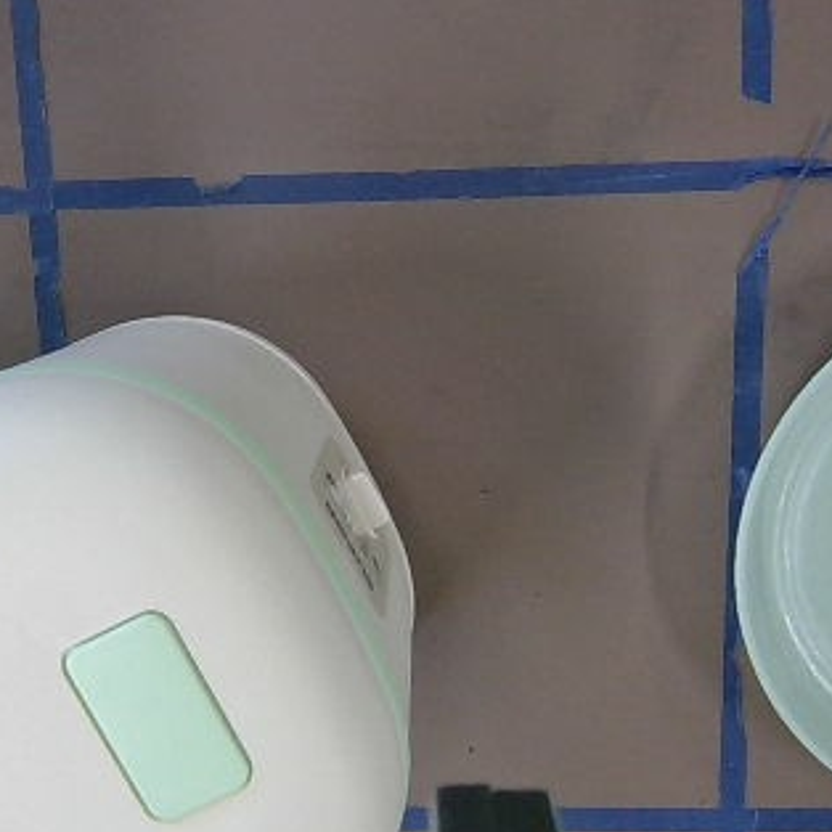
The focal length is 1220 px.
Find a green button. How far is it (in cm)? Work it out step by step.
Pixel: (139, 684)
Opposite edges: (109, 632), (208, 804)
Span in the image = √((208 − 109)² + (804 − 632)²) = 198 px
True span ≈ 4.4 cm
Depth = focal length × true span ÷ span in the image = 1220 × 4.4 ÷ 198 = 27.1 cm
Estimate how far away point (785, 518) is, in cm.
41.8
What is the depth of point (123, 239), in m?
0.427
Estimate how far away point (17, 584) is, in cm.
25.8
